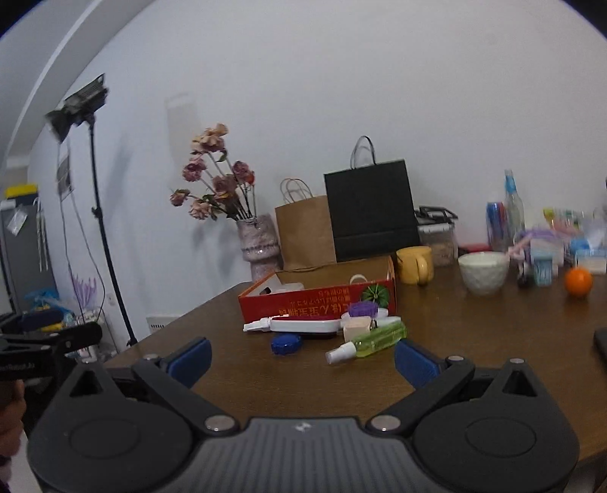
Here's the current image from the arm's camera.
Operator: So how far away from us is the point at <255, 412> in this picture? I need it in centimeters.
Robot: 31.5
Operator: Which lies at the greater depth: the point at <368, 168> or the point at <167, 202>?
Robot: point at <167, 202>
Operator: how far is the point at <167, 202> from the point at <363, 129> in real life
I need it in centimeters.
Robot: 92.4
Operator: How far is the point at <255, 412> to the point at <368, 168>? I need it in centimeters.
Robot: 70.2
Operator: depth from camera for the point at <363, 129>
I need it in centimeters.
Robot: 83.3
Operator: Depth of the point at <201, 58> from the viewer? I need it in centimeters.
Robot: 93.7
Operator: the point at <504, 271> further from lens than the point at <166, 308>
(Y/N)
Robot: N
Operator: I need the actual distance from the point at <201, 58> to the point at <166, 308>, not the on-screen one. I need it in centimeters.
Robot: 126.6
